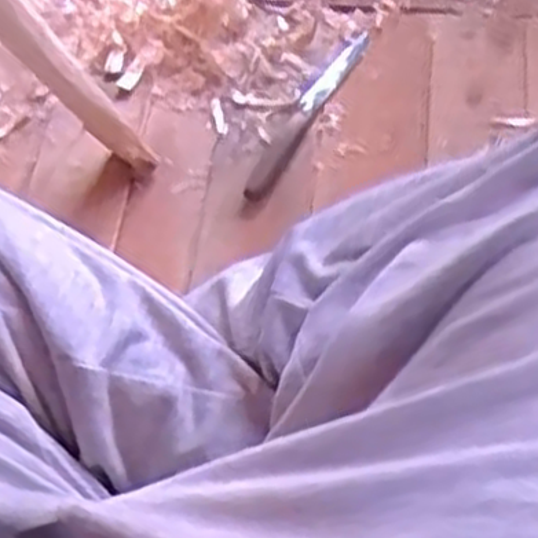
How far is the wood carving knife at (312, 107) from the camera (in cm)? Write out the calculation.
Edges: (362, 32), (247, 201)
True size across the view ≈ 17.5 cm
Apparent size = √((362 − 247)² + (201 − 32)²) = 204 px
Focal length ≈ 1020 px
Distance from the camera = focal length × true size / apparent size = 1020 × 17.5 / 204 = 87.5 cm
